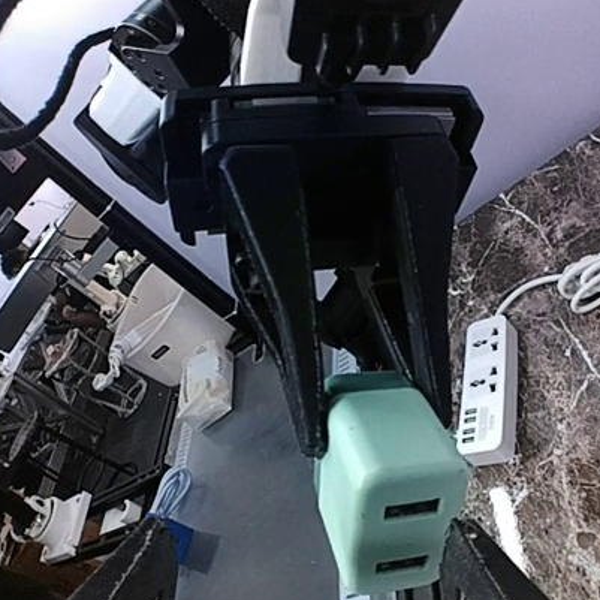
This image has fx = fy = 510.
**To drag a cursor across this photo from the green plug adapter at (391, 470) to the white power strip at (491, 370), which way would you move the mouse, right or left?**
right

**If the white power strip at (491, 370) were nudged slightly to the left from the camera's view, would the white power strip at (491, 370) and the green plug adapter at (391, 470) end up closer together or further apart?**
closer together

